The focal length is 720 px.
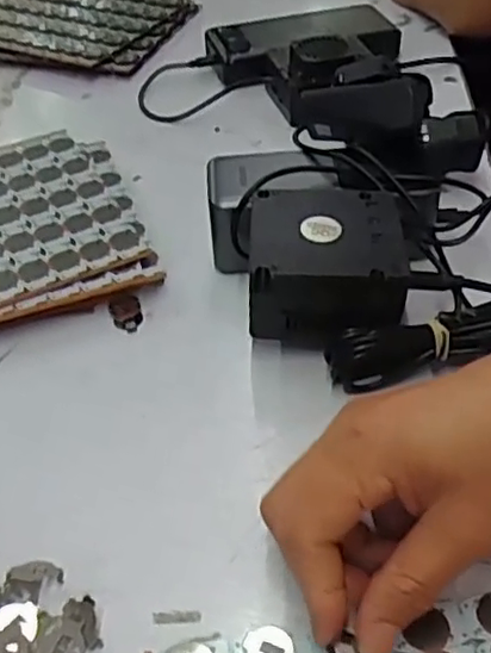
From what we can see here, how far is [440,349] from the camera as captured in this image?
353 millimetres

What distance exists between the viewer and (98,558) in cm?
30.2

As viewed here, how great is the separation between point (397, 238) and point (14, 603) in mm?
239

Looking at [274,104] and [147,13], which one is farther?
[147,13]

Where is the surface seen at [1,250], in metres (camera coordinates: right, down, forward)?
(-0.142, -0.044, 0.426)

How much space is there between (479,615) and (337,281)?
157 millimetres

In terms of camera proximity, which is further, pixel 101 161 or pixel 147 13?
pixel 147 13

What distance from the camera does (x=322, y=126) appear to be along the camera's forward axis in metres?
0.449

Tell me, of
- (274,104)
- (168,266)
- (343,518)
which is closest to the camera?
(343,518)

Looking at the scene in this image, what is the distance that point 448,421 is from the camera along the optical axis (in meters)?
0.250

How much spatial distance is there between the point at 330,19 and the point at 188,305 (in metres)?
0.357

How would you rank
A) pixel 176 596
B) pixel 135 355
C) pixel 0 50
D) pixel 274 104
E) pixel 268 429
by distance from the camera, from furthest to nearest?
pixel 0 50 > pixel 274 104 > pixel 135 355 > pixel 268 429 > pixel 176 596

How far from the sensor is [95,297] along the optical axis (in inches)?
15.89

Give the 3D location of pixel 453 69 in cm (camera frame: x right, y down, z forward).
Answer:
(17.1, -21.0, 60.3)

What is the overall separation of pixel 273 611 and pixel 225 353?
14.7cm

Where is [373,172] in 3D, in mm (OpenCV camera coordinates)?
(71, -85, 405)

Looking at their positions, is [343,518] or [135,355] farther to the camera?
[135,355]

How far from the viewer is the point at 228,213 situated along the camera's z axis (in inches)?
15.85

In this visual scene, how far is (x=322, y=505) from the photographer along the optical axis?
0.830 feet

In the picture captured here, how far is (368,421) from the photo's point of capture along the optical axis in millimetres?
259

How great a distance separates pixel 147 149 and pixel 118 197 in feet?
0.290

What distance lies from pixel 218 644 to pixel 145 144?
0.385 meters

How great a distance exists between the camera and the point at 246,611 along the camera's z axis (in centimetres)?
28.0
